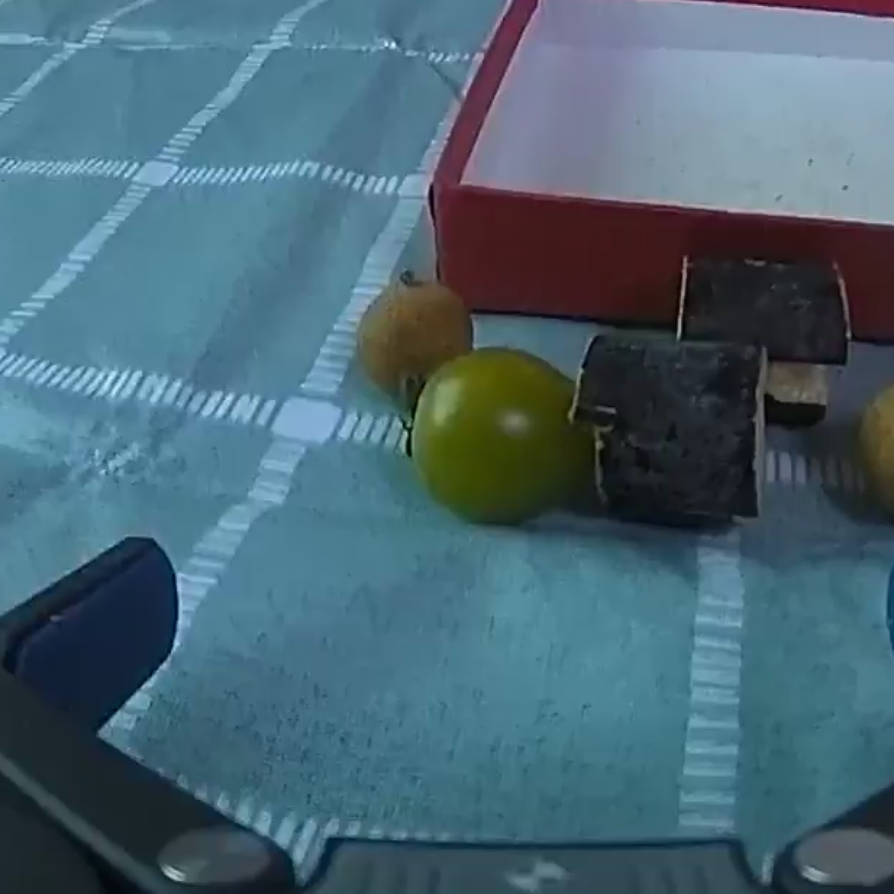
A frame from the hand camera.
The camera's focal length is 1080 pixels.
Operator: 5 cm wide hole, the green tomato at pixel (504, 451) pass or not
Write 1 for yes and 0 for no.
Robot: 1
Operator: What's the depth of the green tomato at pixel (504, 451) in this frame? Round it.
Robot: About 19 cm
